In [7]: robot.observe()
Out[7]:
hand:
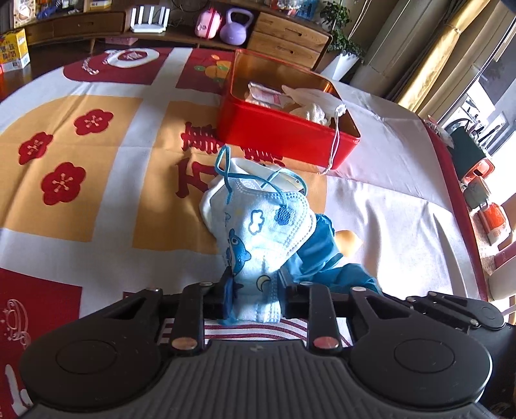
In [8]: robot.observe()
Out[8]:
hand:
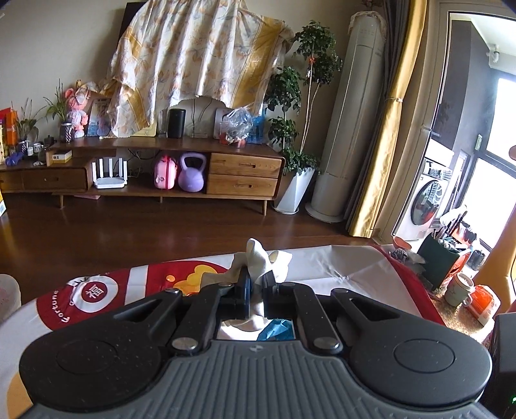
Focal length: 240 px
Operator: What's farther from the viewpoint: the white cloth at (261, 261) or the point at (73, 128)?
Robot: The point at (73, 128).
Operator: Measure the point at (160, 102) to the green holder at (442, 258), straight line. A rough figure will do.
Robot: 172 centimetres.
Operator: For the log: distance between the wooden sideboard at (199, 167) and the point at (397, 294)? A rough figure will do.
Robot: 139 centimetres.
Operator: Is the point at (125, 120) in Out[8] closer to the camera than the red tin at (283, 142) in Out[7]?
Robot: No.
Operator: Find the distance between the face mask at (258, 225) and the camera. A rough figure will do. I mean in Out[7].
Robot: 14 centimetres.
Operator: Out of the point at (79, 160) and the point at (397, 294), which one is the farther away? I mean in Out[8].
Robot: The point at (79, 160).
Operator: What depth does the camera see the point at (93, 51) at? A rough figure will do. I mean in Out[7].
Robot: 111 centimetres.
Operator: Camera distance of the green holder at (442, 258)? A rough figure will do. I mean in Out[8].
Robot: 55 centimetres.
